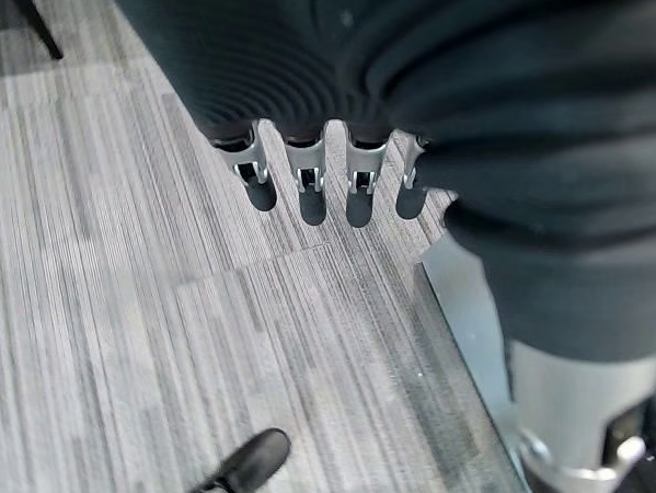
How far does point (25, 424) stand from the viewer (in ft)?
1.617

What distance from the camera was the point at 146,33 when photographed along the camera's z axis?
0.072m

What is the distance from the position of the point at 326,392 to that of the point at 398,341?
0.516 feet

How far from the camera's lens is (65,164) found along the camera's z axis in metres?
0.641

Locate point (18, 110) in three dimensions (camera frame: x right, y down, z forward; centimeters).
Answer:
(-56.8, -25.0, 66.3)

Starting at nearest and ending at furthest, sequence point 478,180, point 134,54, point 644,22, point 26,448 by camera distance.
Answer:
1. point 644,22
2. point 478,180
3. point 26,448
4. point 134,54

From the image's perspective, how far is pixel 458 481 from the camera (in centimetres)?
55.2

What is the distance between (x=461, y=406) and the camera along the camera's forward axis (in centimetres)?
59.6

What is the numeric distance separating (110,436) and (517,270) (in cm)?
63.0

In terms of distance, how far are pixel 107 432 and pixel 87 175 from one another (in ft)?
1.421

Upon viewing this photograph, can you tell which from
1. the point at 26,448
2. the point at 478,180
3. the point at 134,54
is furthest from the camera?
the point at 134,54

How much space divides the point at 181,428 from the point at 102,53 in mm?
737

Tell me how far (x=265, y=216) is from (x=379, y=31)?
2.011 feet

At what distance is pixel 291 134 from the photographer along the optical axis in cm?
12.5

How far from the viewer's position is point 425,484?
543 millimetres

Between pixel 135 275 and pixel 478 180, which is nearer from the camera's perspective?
pixel 478 180

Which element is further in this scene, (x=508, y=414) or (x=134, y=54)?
(x=134, y=54)

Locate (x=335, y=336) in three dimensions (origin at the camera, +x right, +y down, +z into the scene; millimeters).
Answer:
(14, 161, 600)

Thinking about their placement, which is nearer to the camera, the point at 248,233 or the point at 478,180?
the point at 478,180

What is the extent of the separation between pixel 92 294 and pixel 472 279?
0.621 meters

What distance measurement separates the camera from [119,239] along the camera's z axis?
0.607 m

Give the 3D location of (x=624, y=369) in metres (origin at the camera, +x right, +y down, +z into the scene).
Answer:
(0.056, 0.023, 0.061)

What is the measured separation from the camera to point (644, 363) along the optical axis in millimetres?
60
